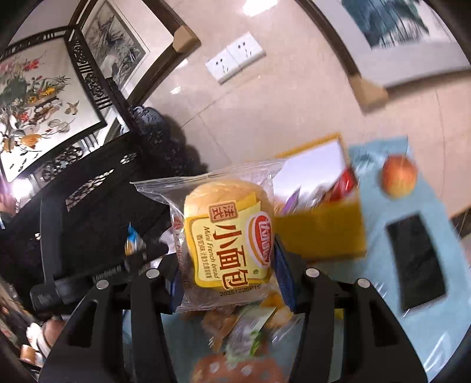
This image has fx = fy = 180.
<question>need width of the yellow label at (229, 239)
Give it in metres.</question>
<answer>0.043 m</answer>
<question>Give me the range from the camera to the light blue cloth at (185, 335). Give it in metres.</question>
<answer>0.260 m</answer>
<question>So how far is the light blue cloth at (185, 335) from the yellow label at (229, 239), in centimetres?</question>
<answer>32.0 cm</answer>
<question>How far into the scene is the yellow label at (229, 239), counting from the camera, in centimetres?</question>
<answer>8.5 cm</answer>
